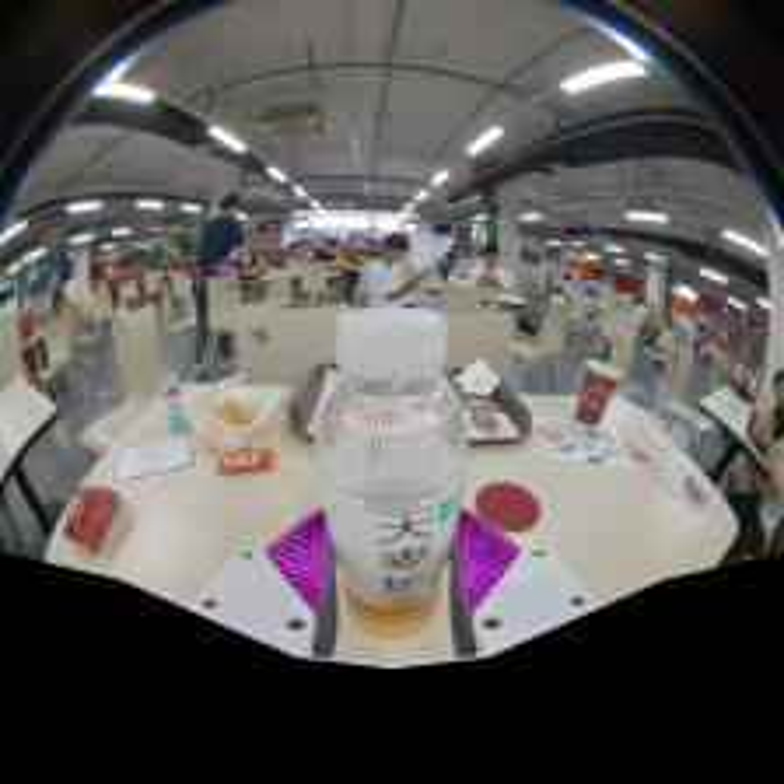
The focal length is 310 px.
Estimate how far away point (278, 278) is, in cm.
313.6
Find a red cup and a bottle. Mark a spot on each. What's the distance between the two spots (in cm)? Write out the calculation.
Red cup: at (600, 379), depth ≈ 50.9 cm
Bottle: at (390, 442), depth ≈ 8.9 cm
Gap in the image plane ≈ 41.8 cm
Depth gap = 50.9 - 8.9 = 42.0 cm
Total distance = sqrt(gap in the image plane^2 + depth gap^2) = sqrt(41.8^2 + 42.0^2) = 59.3 cm
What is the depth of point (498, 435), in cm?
50.2
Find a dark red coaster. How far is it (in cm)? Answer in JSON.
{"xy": [509, 509], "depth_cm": 35.1}
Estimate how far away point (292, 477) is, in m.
0.383
